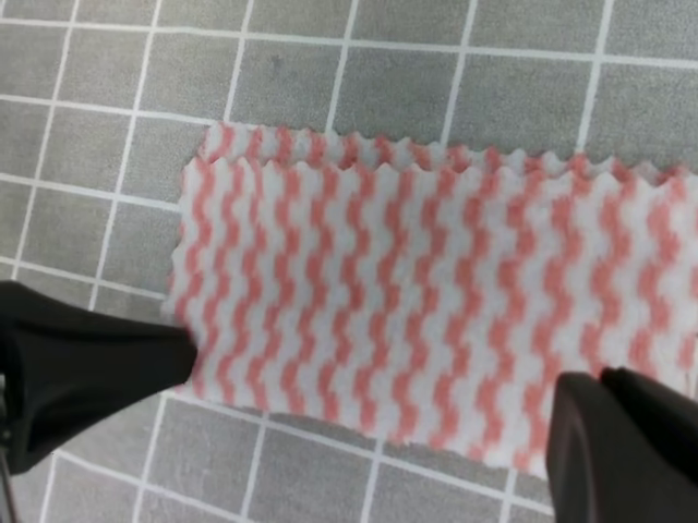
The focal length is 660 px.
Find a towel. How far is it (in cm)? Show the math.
Position in the image: (435, 295)
Edge pixels: (421, 443), (447, 149)
Size in the image = sqrt((447 - 421)^2 + (443 - 149)^2) = 295 px
Real size ≈ 10.9 cm
Depth = focal length * real size / size in the image = 660 * 10.9 / 295 = 24.4 cm
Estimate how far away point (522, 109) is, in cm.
24.1
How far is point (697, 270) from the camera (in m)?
0.22
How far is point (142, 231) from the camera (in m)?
0.29
